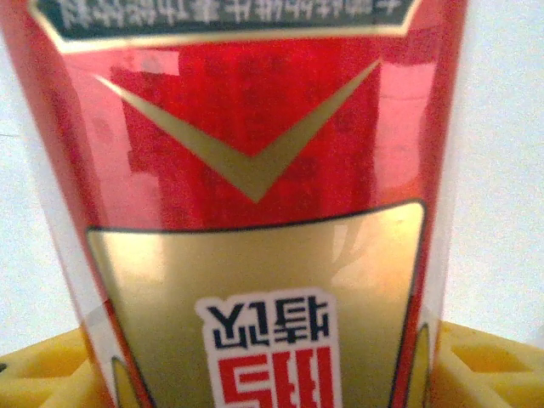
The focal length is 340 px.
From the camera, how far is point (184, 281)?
0.050 meters

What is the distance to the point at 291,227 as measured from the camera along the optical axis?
0.050m

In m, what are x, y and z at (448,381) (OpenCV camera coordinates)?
(0.035, 0.035, 0.066)

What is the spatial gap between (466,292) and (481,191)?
0.149 ft

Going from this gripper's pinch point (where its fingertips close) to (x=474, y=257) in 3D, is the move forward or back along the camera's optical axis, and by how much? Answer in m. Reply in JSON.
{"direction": "forward", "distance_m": 0.053}

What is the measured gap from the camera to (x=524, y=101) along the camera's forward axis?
0.139 meters

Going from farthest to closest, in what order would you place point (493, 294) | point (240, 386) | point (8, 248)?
1. point (493, 294)
2. point (8, 248)
3. point (240, 386)

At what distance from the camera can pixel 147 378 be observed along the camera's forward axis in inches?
2.09

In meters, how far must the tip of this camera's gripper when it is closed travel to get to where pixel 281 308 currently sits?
0.046

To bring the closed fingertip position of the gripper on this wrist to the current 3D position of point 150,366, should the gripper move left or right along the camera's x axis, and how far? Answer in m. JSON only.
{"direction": "left", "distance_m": 0.021}

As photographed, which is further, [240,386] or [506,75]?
[506,75]

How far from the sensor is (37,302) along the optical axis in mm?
129

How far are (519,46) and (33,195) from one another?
20.0 centimetres

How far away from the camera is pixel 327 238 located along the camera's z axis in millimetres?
51

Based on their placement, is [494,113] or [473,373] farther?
[494,113]

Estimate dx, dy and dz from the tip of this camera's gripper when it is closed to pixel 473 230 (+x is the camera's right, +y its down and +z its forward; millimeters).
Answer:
(86, -23, 51)

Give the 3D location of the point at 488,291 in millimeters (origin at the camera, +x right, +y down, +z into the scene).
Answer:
(97, 39, 149)

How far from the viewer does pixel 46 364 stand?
0.067 meters

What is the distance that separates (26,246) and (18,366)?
0.260ft

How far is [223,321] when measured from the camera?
5.1 centimetres

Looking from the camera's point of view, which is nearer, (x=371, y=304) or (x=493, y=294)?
(x=371, y=304)

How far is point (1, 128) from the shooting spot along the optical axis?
0.119m

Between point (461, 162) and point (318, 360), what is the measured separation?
0.120m

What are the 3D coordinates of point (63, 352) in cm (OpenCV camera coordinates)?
(-4.4, 3.1, 7.0)

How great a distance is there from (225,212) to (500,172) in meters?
0.141

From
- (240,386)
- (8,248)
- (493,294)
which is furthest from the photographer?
(493,294)

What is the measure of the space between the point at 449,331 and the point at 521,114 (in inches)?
4.41
